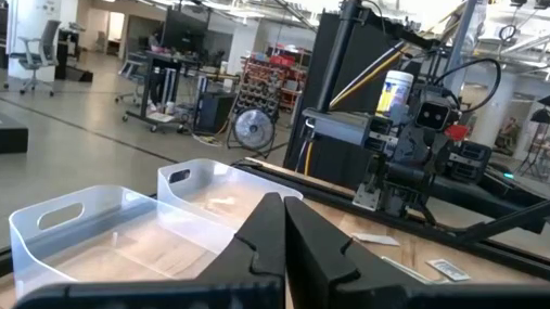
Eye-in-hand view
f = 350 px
1. Who is nearer to the camera, pixel [330, 159] or pixel [5, 99]?
1. pixel [330, 159]
2. pixel [5, 99]
1
2. Compared with pixel [243, 190], is pixel [278, 81] farther from the camera?
1. No
2. Yes
2
3. Pixel [13, 92] — depth?
1. 2.44 m
2. 5.22 m
3. 3.57 m
3
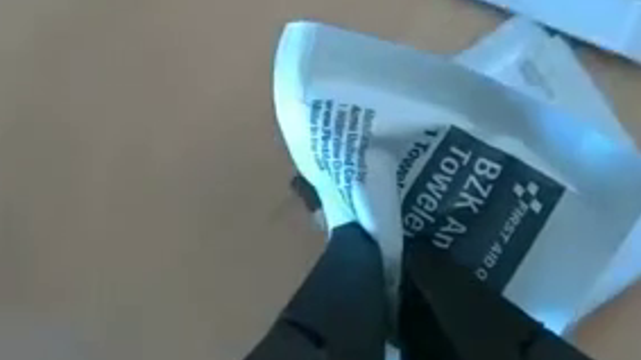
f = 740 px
4. Who is nearer to the camera, pixel [395, 116] or pixel [16, 186]?
1. pixel [16, 186]
2. pixel [395, 116]
2
5. Compared with pixel [513, 245], is pixel [438, 297] farther from the camera?
1. Yes
2. No
2
6. Pixel [488, 44] — depth?
1. 0.13 m
2. 0.09 m
1
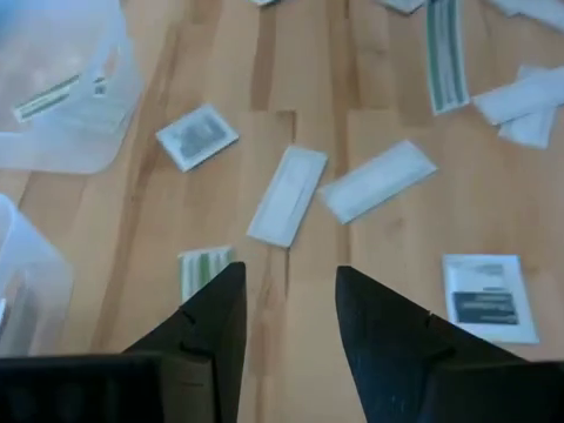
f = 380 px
7. Who is nearer to the camera, pixel [15, 313] or pixel [38, 176]?
1. pixel [15, 313]
2. pixel [38, 176]
1
8. Compared with pixel [296, 148], is pixel [479, 287] farther from the camera?
1. No
2. Yes
1
9. Pixel [225, 256] — depth?
1. 0.27 m
2. 0.17 m
1
